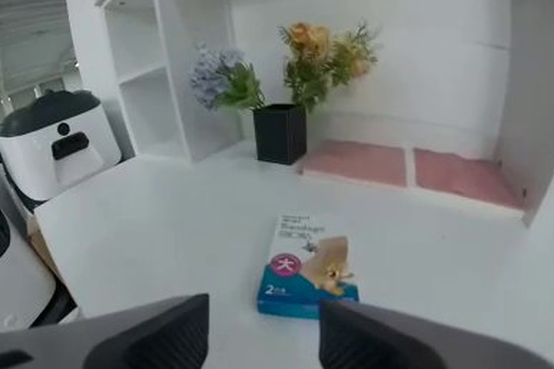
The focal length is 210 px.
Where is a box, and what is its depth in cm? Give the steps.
Pixel: (308, 269)
Edges: (265, 266), (350, 266)
Span in pixels = 350 - 265 = 85 px
Physical span ≈ 8.5 cm
Depth = focal length * physical span / span in pixels = 210 * 8.5 / 85 = 21.0 cm
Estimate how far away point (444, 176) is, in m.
0.332
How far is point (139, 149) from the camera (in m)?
0.659
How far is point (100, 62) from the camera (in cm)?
91.8
